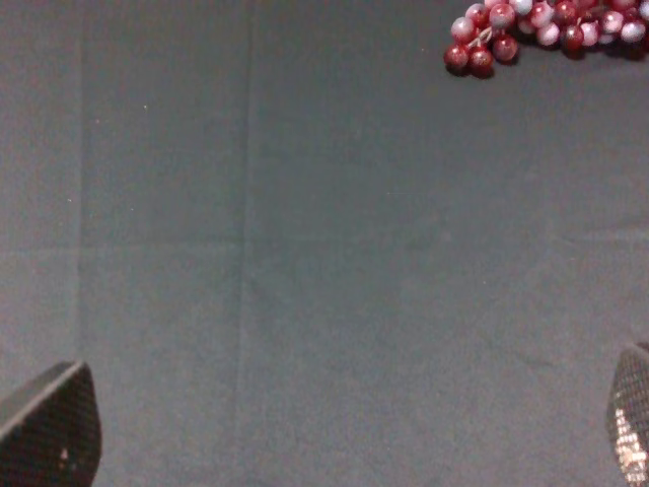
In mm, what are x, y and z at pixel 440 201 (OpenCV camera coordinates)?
(76, -32, 424)

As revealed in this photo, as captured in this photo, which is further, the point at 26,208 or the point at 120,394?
the point at 26,208

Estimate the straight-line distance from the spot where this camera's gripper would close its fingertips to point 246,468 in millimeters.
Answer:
230

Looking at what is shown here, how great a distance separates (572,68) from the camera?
493 millimetres

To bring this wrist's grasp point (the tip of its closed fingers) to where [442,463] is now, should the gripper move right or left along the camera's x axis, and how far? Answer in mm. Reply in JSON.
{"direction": "right", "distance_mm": 58}

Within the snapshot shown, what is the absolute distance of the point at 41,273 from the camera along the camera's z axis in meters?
0.38

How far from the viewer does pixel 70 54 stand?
0.47 m

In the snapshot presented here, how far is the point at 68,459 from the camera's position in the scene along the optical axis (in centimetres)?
8.4

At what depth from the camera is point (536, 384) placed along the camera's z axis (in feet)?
1.19

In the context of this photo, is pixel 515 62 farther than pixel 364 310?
Yes

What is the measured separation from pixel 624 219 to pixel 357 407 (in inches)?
8.98

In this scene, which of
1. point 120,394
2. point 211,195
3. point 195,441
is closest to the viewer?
point 120,394

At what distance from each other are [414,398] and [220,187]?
7.43 inches

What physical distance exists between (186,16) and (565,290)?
35.5cm

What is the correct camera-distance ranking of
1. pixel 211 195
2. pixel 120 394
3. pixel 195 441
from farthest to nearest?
1. pixel 211 195
2. pixel 195 441
3. pixel 120 394

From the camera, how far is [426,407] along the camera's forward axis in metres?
0.35

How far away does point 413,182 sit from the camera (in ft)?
1.41

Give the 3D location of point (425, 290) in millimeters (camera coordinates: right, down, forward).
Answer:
(60, 28, 390)

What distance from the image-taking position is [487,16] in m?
0.47

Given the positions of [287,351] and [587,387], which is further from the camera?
[287,351]

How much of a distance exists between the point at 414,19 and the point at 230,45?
15.3cm

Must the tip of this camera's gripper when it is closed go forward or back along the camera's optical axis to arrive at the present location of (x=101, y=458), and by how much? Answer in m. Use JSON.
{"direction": "back", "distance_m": 0.033}

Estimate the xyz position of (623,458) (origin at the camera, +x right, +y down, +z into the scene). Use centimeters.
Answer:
(4.7, 3.4, 10.0)

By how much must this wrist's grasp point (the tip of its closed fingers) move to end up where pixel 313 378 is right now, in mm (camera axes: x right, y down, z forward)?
(-13, 46, 234)

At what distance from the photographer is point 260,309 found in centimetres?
37.7

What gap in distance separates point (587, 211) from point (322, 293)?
194 mm

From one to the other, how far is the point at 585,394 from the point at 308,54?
16.67 inches
